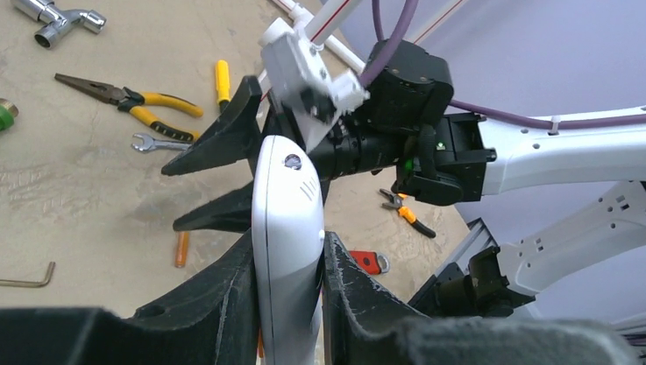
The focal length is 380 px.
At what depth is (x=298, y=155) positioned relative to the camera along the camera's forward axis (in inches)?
4.47

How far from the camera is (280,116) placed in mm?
277

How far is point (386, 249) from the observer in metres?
0.610

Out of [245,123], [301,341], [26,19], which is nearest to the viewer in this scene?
[301,341]

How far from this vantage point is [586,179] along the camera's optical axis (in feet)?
1.125

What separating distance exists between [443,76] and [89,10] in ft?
1.389

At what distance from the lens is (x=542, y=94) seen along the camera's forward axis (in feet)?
2.345

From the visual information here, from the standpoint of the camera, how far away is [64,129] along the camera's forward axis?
37.6cm

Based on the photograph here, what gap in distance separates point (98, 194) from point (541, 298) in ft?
2.824

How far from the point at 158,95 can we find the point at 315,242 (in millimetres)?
416

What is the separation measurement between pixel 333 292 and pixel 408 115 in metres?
0.236

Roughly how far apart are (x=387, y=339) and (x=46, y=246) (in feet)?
1.232

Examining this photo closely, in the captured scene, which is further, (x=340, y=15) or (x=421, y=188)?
(x=340, y=15)

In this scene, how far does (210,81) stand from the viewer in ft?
1.769

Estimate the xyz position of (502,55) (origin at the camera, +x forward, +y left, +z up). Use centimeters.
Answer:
(73.7, -35.2, 24.9)

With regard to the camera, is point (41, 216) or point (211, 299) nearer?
point (211, 299)

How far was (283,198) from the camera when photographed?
0.327ft

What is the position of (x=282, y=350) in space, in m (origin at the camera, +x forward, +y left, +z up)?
(0.125, 0.013, -0.056)

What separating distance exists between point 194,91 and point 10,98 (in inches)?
8.09

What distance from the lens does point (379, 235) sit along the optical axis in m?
0.618

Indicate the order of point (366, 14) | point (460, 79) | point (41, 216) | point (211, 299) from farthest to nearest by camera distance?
point (366, 14), point (460, 79), point (41, 216), point (211, 299)

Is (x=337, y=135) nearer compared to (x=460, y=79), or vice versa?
(x=337, y=135)

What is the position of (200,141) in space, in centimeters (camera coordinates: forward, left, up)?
(31.6, 10.4, 3.5)
